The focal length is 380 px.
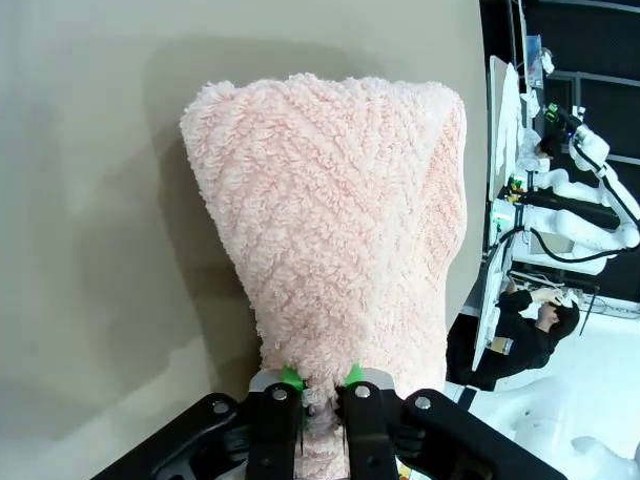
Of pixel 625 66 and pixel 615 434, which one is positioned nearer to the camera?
pixel 615 434

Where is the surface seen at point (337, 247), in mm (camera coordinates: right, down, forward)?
(5, 2, 116)

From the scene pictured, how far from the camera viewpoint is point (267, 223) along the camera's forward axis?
0.11 metres

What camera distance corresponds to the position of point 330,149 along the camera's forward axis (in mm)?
113

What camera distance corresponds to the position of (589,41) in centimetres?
270.4

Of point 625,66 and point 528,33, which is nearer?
point 625,66

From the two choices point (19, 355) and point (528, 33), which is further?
point (528, 33)

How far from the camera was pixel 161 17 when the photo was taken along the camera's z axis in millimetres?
112

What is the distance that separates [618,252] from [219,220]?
1.82 meters

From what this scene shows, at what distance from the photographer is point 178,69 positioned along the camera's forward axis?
0.12 m

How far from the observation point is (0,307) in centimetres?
8.1

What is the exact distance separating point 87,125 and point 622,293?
5.05 meters

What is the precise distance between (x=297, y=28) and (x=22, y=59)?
0.445ft

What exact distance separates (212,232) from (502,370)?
81.99 inches

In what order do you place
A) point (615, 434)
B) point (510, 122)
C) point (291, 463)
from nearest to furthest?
point (291, 463), point (510, 122), point (615, 434)

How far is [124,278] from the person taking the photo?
4.68 inches

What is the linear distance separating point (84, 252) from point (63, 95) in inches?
1.96

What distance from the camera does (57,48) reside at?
8.5cm

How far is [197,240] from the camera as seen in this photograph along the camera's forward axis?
0.472ft

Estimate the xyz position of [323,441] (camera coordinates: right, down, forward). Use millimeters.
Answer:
(1, 69, 117)

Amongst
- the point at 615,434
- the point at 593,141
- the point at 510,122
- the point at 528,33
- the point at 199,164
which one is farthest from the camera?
the point at 528,33

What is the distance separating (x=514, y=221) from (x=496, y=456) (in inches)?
66.16

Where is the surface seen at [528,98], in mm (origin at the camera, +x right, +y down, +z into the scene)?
(1936, -1332, 3025)
